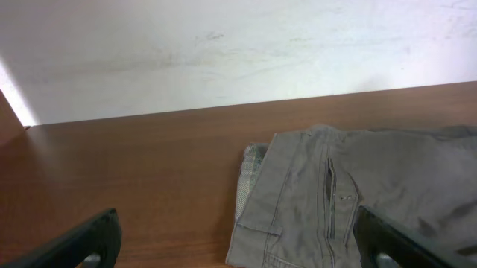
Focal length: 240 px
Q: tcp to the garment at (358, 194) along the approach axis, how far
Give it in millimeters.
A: 188 mm.
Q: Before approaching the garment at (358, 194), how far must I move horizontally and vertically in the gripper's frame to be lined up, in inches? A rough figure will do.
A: 6 in to the right and 6 in down.
